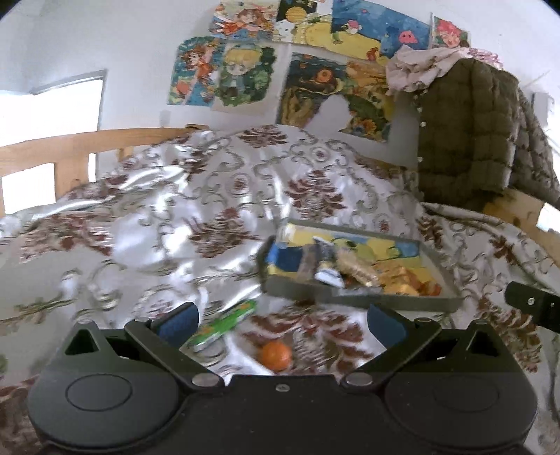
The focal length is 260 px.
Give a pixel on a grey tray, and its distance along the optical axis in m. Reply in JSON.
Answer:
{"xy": [359, 296], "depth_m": 0.379}

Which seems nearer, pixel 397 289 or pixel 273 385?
pixel 273 385

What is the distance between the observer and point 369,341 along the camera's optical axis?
1.030ft

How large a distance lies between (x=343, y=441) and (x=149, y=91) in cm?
147.2

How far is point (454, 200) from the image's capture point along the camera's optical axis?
733 mm

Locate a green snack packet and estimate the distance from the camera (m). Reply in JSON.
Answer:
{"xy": [224, 327], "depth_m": 0.283}

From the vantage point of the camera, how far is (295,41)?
0.938 m

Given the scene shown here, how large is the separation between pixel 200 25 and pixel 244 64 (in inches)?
13.59

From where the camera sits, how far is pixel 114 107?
1082 millimetres

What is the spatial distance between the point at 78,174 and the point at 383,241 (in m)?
0.743

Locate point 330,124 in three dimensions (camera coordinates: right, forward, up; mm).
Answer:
(213, 1095, 529)

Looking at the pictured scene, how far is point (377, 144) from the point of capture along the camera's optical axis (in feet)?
3.649

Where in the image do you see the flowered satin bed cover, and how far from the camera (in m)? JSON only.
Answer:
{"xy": [175, 217], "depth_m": 0.476}

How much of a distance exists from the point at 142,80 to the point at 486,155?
153.2cm

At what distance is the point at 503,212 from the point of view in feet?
1.833

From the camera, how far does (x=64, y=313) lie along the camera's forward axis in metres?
0.186

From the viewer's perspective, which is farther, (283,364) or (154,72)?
(154,72)

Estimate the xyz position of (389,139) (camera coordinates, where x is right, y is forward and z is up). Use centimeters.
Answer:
(50.1, 109.6, 48.1)

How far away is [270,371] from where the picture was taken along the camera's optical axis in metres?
0.257

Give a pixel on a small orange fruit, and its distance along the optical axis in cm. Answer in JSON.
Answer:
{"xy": [276, 356], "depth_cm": 26.5}

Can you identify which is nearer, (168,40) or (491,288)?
(491,288)
